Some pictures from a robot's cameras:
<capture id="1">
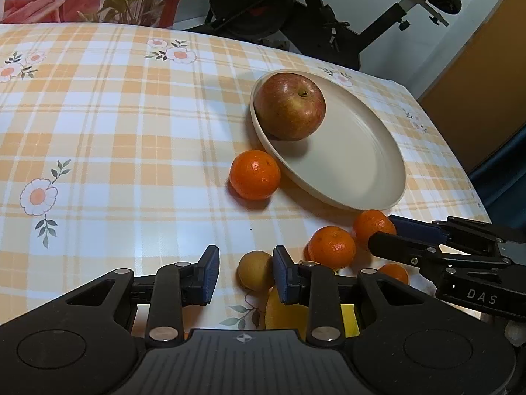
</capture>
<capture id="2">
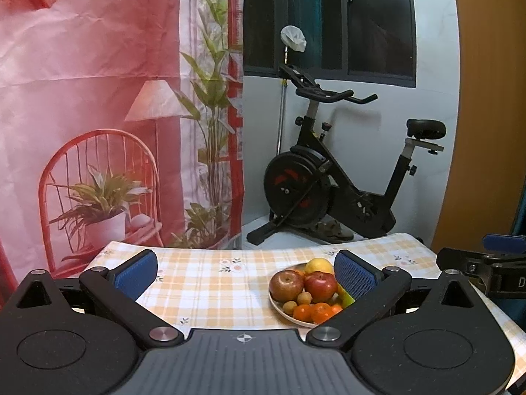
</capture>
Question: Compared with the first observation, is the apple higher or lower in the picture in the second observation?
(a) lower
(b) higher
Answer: a

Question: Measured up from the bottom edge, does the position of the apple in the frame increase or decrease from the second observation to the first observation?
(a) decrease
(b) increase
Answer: b

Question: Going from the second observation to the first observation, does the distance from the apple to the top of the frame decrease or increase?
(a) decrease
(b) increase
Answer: a

